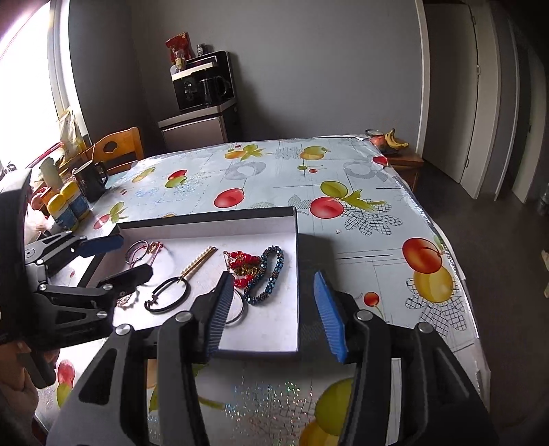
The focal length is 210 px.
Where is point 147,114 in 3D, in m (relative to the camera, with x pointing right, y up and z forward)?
(-0.940, 0.835, 1.228)

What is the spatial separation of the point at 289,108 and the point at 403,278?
1293mm

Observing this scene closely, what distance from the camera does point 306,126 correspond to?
1.275 meters

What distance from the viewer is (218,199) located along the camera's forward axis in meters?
0.366

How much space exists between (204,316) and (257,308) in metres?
0.132

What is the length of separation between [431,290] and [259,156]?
1.438 feet

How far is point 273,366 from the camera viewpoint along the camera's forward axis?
15.4 cm

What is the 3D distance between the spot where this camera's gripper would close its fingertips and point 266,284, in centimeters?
9.3

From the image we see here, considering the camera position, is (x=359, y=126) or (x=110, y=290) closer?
(x=110, y=290)

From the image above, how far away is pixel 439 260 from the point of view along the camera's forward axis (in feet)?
0.658

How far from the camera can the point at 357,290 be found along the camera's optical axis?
199 millimetres

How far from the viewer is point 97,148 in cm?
67.1

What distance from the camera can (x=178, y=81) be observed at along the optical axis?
3.463 ft

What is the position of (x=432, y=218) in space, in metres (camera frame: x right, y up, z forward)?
(1.199, 0.054, 1.240)

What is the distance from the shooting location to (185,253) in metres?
0.269

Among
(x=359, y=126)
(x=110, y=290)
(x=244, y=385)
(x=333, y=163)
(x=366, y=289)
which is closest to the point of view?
(x=110, y=290)

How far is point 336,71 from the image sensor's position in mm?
1004

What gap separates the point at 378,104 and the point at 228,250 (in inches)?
54.72

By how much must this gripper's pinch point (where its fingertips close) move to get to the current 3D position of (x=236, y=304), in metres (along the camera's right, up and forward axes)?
(-0.037, -0.045, 0.075)

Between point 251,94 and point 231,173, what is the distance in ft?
3.385

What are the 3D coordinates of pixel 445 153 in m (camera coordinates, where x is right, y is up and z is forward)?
(1.740, 0.720, 1.494)

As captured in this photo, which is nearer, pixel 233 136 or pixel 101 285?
pixel 101 285

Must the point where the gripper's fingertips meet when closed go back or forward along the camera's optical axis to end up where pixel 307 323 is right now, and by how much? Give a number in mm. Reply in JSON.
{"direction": "forward", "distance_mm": 53}

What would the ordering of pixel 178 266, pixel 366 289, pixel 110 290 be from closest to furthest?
pixel 110 290
pixel 366 289
pixel 178 266

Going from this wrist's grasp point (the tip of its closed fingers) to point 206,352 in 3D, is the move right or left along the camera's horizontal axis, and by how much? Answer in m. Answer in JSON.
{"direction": "left", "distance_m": 0.024}

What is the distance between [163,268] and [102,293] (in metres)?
0.151
